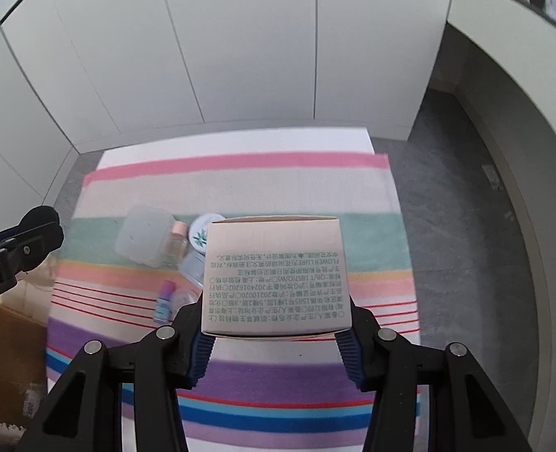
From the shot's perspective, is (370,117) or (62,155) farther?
(62,155)

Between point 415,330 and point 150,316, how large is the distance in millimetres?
339

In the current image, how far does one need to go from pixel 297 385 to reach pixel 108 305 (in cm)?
28.0

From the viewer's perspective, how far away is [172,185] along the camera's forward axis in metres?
0.384

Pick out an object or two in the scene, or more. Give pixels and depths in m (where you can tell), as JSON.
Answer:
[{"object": "small purple-topped bottle", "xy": [164, 299], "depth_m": 0.286}, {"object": "small pink-capped bottle", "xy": [176, 242], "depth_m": 0.320}, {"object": "white round compact", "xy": [201, 233]}, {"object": "pale printed carton", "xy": [275, 275], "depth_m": 0.084}, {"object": "pale blue case", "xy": [193, 267], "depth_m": 0.306}, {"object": "translucent square case", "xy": [144, 240], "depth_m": 0.313}]

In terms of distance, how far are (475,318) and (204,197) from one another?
36.33 inches

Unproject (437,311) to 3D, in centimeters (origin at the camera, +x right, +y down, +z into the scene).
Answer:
(52.0, 28.1, 67.6)

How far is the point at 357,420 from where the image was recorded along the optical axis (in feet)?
0.715

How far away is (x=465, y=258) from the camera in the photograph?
744mm

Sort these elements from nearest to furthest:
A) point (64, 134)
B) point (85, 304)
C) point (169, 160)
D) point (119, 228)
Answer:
1. point (85, 304)
2. point (119, 228)
3. point (169, 160)
4. point (64, 134)

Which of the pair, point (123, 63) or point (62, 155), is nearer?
point (123, 63)

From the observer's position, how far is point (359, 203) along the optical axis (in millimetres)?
349

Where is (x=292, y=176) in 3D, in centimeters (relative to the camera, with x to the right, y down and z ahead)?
(2.2, -7.4, 37.7)

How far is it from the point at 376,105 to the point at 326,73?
24.6 centimetres

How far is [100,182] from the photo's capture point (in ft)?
1.331

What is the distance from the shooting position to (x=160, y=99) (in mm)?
882

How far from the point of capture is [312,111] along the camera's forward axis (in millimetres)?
934

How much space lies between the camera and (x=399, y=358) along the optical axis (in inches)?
2.47
